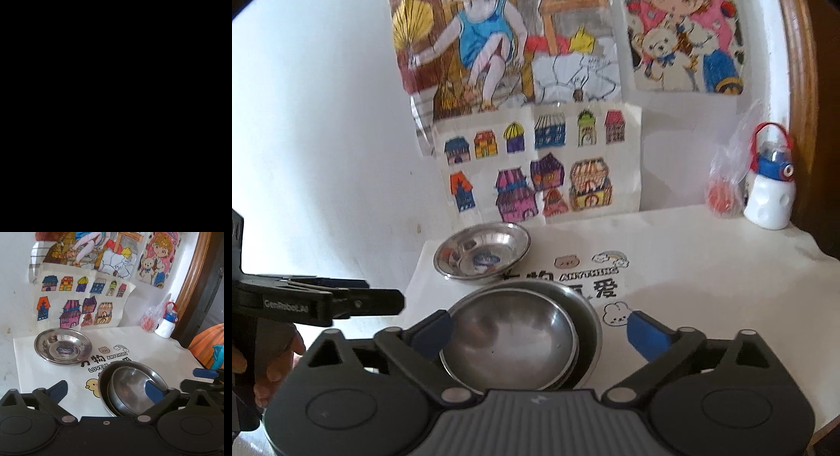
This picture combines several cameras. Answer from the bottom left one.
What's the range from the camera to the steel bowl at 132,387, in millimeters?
About 252 mm
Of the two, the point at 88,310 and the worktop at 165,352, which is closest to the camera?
The point at 88,310
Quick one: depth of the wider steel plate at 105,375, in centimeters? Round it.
About 25 cm
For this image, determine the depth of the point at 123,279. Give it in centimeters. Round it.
About 46 cm
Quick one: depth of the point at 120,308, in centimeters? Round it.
About 55 cm
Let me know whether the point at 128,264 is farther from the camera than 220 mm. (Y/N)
Y
